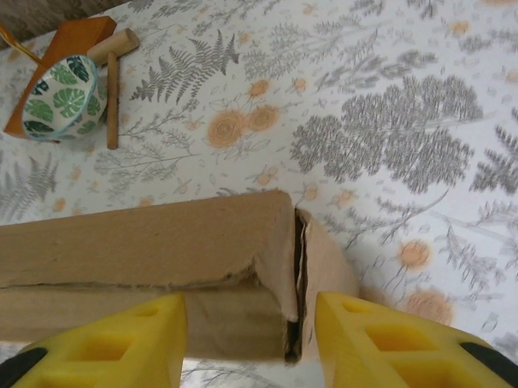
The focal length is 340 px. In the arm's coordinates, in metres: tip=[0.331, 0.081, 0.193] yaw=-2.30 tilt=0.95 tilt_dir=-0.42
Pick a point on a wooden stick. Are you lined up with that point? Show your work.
Wooden stick: pixel (112, 97)
Spot straight below the gripper: (252, 310)
Gap right in the picture ≈ -0.256 m
Gap up in the picture ≈ 0.285 m
Picture right, in the arm's axes = (cos(yaw), sin(yaw)) = (cos(-2.30), sin(-2.30)) = (-0.666, -0.746)
Picture up, in the arm's axes = (-sin(yaw), cos(yaw)) = (0.746, -0.666)
Move = gap right × picture right + gap up × picture up = -0.256 × (-0.666, -0.746) + 0.285 × (0.746, -0.666) = (0.383, 0.001) m
New position = tip + move = (0.331, 0.081) + (0.383, 0.001) = (0.714, 0.082) m
Distance to move = √(0.383² + 0.001²) = 0.383 m
Lined up (within 0.02 m)? 0.383 ≥ 0.02, so no
